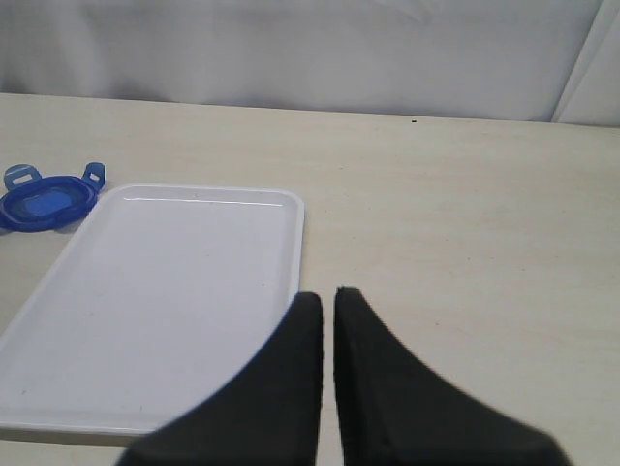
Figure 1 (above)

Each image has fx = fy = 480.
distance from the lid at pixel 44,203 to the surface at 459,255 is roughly 420 mm
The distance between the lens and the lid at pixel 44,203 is 492 mm.
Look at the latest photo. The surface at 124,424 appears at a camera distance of 307 mm.
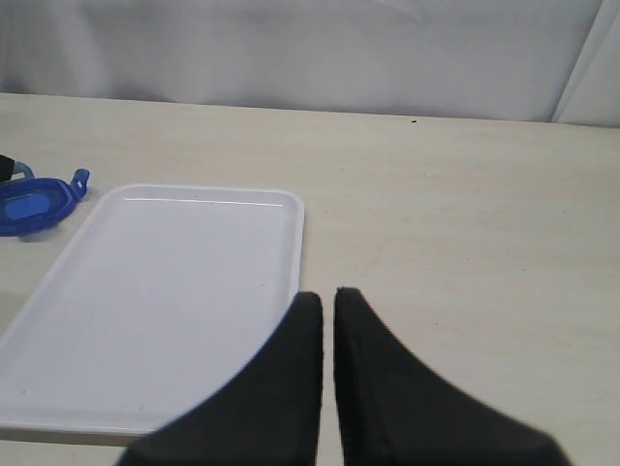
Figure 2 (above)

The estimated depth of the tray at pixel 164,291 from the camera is 405 mm.
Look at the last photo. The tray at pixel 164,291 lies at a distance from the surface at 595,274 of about 392 mm.
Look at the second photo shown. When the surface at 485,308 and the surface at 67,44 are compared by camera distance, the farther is the surface at 67,44.
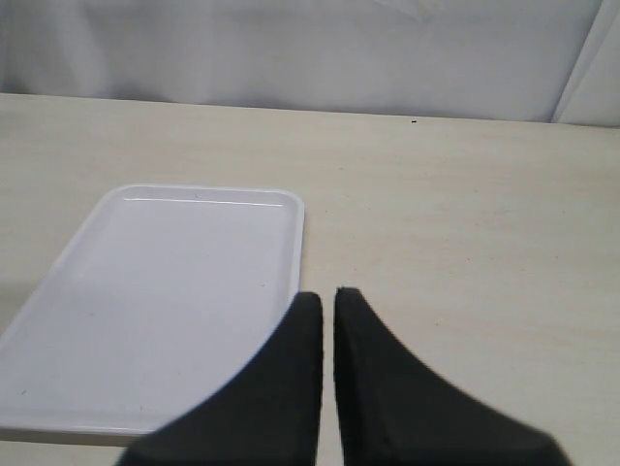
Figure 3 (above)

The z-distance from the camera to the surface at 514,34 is 649 mm.
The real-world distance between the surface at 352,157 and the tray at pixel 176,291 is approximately 306 mm.
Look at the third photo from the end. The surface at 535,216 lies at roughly 523 mm from the camera.
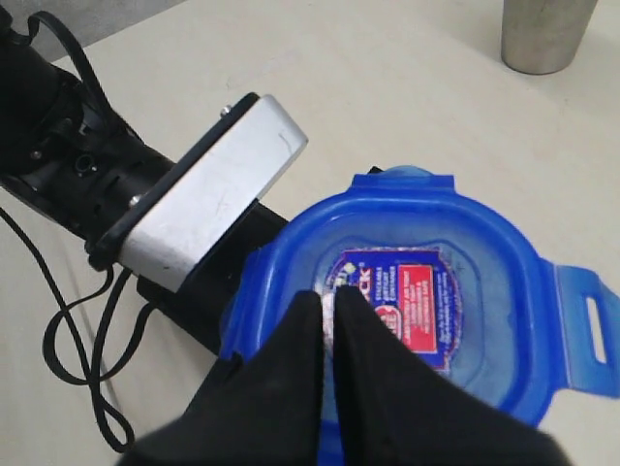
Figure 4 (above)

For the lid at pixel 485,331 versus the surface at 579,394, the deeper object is the surface at 579,394.
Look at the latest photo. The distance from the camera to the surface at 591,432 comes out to 268 mm.
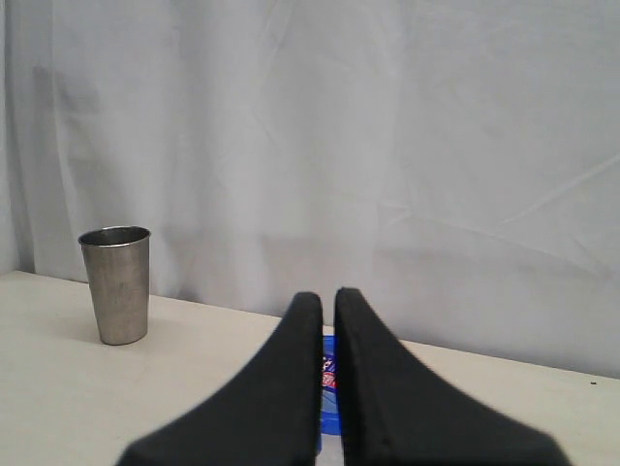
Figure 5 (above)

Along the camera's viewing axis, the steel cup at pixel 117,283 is 648 mm out.
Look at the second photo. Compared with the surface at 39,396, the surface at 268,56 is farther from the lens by 379 mm.
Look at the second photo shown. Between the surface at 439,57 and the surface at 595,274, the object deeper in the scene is the surface at 439,57.
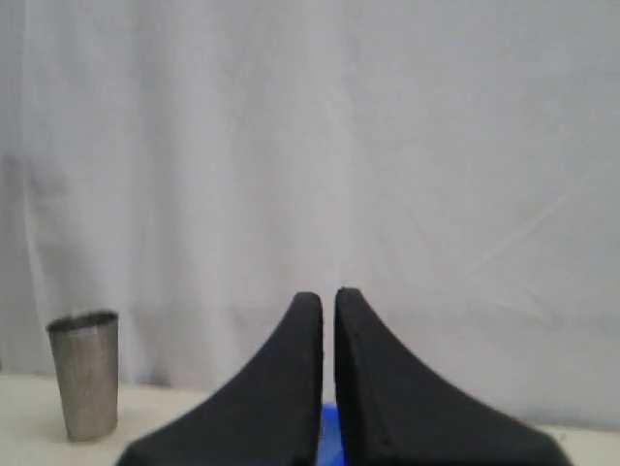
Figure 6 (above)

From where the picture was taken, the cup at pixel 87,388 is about 647 mm away.
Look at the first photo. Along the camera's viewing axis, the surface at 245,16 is 668 mm out.
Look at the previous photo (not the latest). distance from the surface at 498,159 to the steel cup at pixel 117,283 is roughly 525 mm
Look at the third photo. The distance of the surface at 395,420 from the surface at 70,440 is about 311 mm.
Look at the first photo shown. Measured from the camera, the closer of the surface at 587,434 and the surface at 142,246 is the surface at 587,434.
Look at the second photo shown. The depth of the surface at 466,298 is 415 mm.
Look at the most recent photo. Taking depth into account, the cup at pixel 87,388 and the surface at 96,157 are 364 mm apart.
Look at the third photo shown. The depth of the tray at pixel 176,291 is 405 mm.
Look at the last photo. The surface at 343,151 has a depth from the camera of 683 mm.
